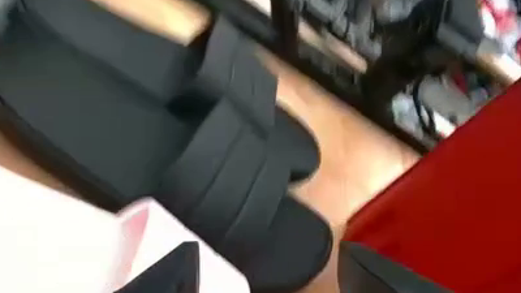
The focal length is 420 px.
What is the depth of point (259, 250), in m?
0.261
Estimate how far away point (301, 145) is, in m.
0.341
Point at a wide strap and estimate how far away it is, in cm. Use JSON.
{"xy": [220, 192], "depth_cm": 24.1}
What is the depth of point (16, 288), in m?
0.177
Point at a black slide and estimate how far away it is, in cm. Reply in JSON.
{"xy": [130, 149], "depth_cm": 25.6}
